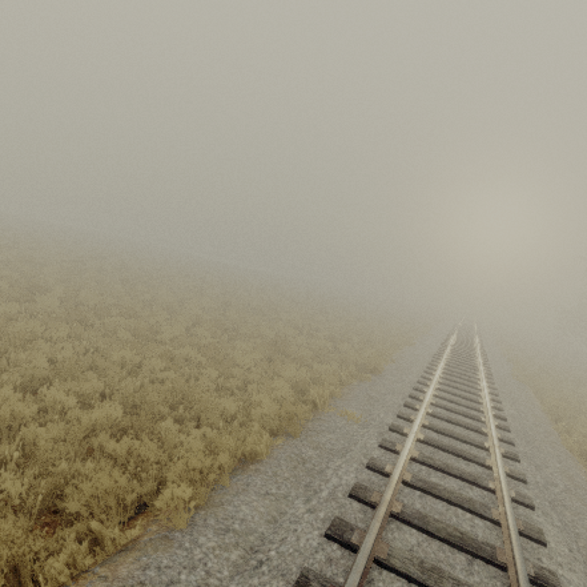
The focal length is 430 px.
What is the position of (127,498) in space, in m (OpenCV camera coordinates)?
(-1.91, 2.33, 4.94)

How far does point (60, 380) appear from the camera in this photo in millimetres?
8112

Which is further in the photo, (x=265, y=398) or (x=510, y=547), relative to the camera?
(x=265, y=398)

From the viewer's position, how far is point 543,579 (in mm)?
5335

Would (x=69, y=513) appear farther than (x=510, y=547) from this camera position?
No

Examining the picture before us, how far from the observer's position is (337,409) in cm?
1010

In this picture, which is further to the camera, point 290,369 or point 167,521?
point 290,369

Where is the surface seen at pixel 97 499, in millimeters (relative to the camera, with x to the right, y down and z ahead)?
(-2310, 2414, 5065)

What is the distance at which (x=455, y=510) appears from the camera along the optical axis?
6519 millimetres

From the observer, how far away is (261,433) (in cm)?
785

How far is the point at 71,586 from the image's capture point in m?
3.97

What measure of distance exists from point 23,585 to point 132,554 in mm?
953

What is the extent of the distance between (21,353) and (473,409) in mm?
11469

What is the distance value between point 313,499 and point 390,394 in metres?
6.82

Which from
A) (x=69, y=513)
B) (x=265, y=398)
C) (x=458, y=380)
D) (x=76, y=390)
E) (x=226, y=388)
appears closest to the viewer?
(x=69, y=513)

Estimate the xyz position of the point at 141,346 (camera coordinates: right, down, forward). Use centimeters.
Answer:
(-405, 141, 1123)

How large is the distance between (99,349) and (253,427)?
508 cm

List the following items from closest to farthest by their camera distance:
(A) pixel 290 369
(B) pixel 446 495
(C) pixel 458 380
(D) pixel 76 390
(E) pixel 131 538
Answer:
(E) pixel 131 538 → (B) pixel 446 495 → (D) pixel 76 390 → (A) pixel 290 369 → (C) pixel 458 380

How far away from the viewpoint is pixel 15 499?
15.7ft

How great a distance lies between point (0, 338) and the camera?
954 centimetres

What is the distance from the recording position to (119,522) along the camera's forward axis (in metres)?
5.40

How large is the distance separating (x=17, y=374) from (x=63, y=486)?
3.61 meters

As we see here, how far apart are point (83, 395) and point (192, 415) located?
212 centimetres
